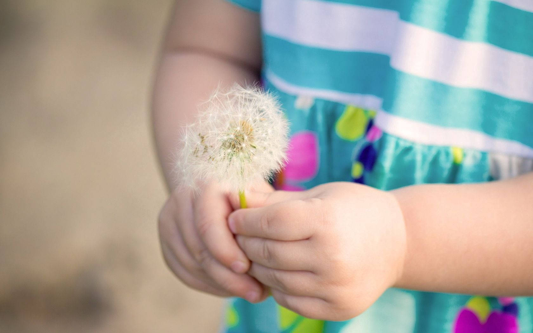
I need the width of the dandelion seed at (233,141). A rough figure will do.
Close to 2 in.
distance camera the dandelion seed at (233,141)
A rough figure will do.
The dandelion seed at (233,141) sits about 10 in away.
